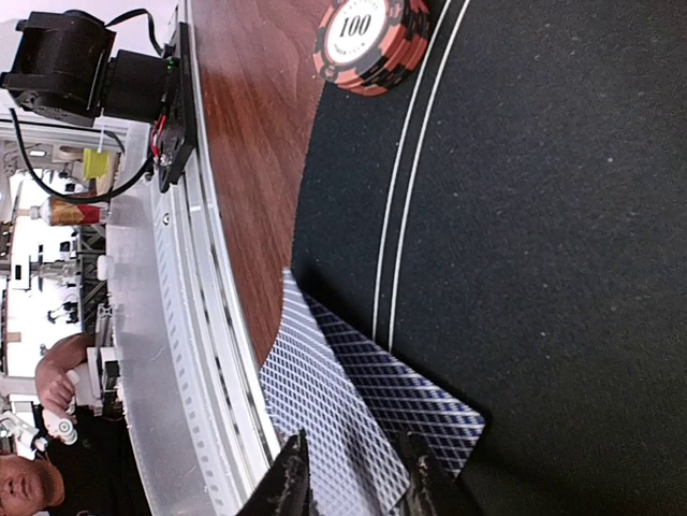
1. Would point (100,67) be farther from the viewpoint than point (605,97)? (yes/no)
Yes
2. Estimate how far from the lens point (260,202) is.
6.5 inches
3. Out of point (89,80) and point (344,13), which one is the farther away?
Point (89,80)
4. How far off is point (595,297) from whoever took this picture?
2.5 inches
